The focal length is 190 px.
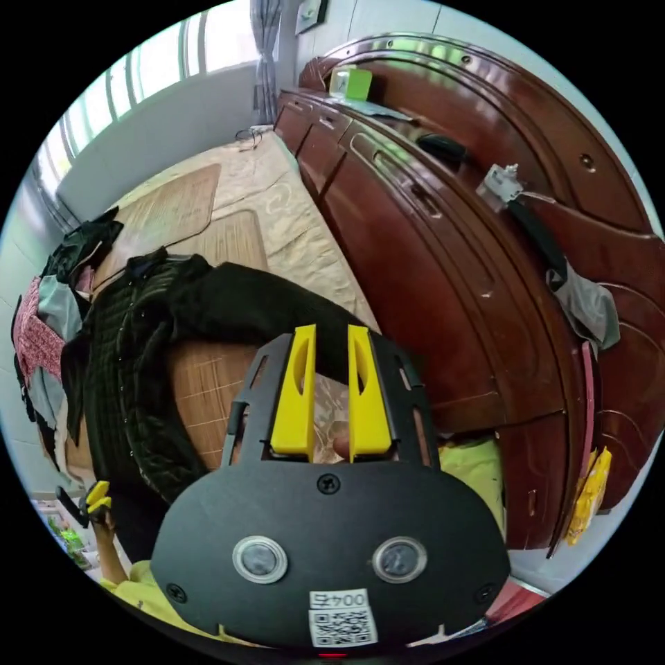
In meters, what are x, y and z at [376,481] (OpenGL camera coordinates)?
(0.012, -0.041, -0.045)

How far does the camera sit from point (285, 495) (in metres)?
0.042

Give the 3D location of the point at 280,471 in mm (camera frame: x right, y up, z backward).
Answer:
(-16, -39, -47)

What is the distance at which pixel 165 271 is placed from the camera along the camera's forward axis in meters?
0.395

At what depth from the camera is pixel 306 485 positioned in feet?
0.145

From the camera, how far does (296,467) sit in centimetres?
4.9

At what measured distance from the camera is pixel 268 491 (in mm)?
42

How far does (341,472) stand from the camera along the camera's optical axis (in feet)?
0.156

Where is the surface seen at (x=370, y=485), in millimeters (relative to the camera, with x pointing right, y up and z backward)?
(10, -41, -44)

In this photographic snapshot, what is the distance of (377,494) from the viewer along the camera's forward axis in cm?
4.2

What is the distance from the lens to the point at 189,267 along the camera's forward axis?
0.408 m

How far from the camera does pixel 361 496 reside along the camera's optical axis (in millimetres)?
42
